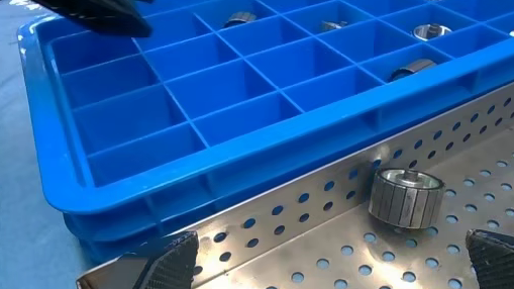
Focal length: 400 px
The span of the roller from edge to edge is 3.6 cm.
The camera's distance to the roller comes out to 20.0 cm.
